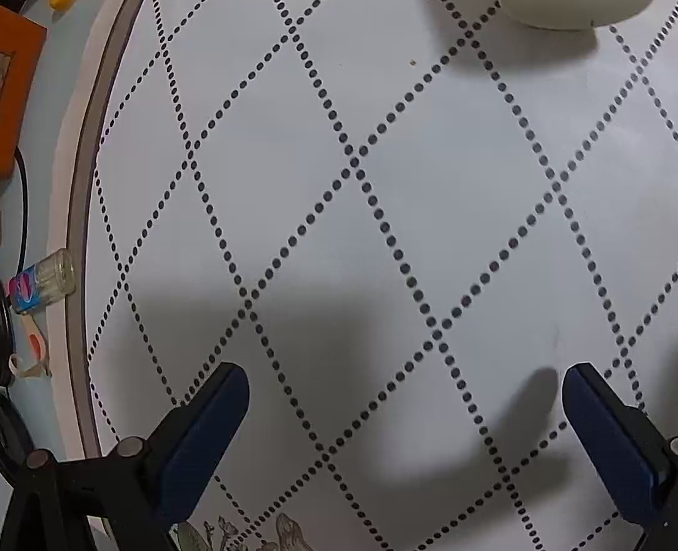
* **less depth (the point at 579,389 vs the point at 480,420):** the point at 579,389
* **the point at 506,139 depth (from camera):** 4.5 inches
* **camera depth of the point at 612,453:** 2.7 inches
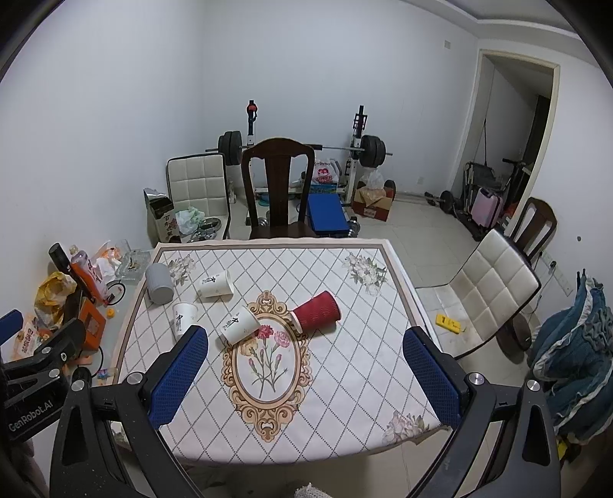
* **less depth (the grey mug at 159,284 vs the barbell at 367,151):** the grey mug
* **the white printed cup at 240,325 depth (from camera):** 21.7 inches
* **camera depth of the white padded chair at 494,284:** 34.0 inches
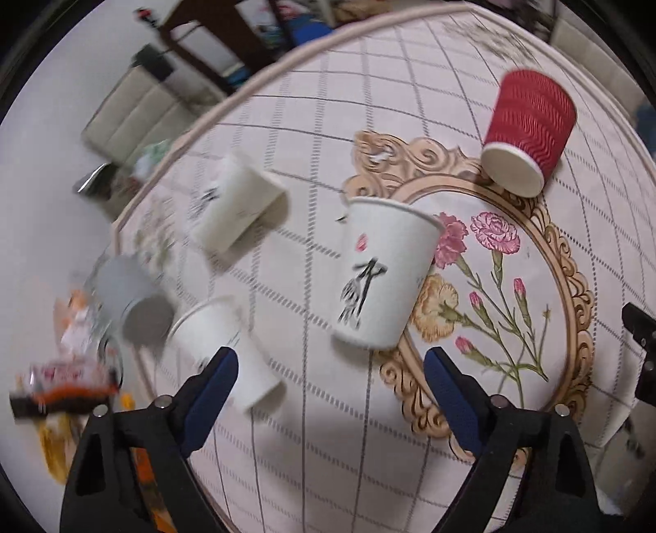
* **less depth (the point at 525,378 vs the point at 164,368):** the point at 525,378
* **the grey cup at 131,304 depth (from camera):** 9.0 inches
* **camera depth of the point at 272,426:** 8.2 inches
